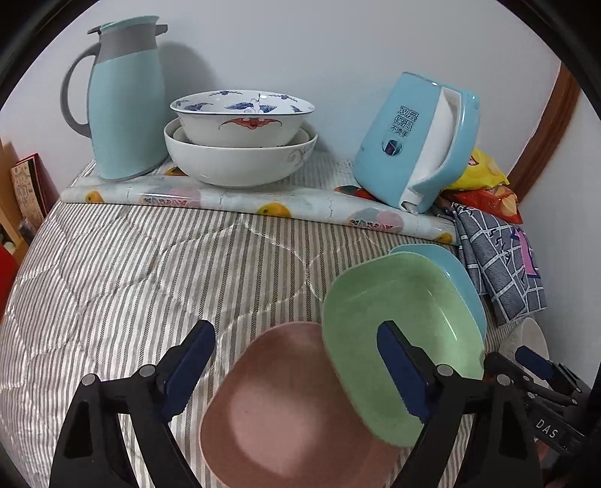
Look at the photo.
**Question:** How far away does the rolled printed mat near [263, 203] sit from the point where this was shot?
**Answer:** 24.4 centimetres

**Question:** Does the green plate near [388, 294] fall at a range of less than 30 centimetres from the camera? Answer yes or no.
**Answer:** yes

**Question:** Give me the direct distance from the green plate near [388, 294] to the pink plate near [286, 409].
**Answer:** 12.3 centimetres

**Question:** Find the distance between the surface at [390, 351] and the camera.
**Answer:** 9.2 centimetres

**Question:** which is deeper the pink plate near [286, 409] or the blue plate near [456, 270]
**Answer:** the blue plate

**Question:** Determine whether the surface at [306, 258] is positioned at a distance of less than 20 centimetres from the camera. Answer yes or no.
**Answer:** no

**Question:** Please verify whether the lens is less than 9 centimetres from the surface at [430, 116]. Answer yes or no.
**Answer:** no

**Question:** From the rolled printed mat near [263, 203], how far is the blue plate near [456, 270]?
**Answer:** 25.3 centimetres

